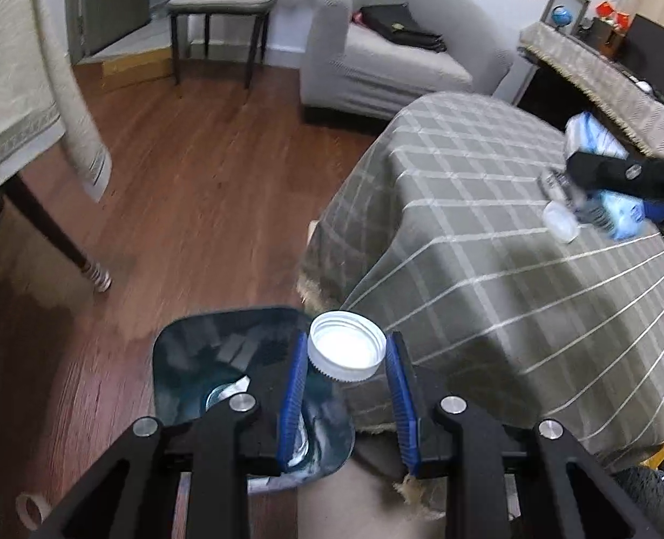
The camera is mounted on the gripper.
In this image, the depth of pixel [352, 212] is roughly 346mm.
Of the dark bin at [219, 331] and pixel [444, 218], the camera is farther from the dark bin at [219, 331].
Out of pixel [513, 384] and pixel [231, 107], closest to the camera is pixel [513, 384].
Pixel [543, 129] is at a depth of 407mm.
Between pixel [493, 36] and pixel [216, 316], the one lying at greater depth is pixel [493, 36].
